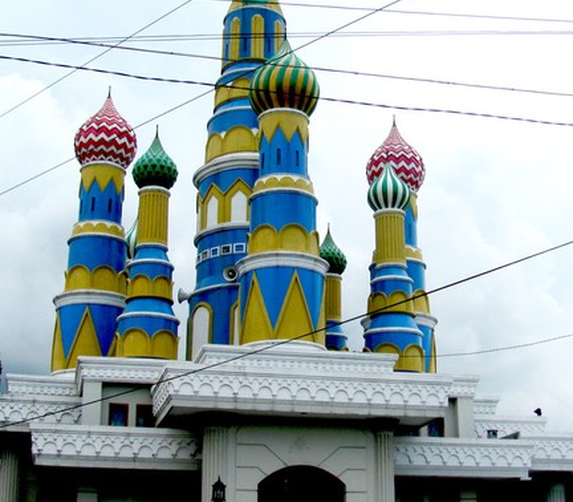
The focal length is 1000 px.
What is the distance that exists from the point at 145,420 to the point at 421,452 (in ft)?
22.2

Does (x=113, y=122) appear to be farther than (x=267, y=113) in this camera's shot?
Yes

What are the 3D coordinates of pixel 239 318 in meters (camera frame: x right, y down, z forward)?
(-1.14, 1.62, 24.10)

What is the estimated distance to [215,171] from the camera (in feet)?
94.6

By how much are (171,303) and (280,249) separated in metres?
5.32

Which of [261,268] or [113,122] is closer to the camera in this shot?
[261,268]

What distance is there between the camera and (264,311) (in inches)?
901

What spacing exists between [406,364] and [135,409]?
7647mm

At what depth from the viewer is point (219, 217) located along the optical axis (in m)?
28.3

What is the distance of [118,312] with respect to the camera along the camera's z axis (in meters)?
29.0

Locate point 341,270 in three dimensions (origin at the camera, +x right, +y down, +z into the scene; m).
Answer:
(1.88, 0.66, 33.97)

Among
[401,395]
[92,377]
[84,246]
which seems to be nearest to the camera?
[401,395]

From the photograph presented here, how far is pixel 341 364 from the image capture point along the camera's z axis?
72.1ft

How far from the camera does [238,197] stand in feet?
92.7

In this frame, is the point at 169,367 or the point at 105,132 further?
the point at 105,132

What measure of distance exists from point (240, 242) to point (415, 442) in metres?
8.33

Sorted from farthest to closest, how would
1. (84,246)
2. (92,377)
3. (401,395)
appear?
(84,246) → (92,377) → (401,395)

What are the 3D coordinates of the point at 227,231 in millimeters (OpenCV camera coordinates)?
(-1662, -541, 27979)

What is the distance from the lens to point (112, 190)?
30.0 metres

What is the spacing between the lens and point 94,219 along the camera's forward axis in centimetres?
2941

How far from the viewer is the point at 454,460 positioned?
22134mm

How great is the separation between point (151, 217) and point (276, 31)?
261 inches

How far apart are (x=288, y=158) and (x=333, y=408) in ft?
23.4
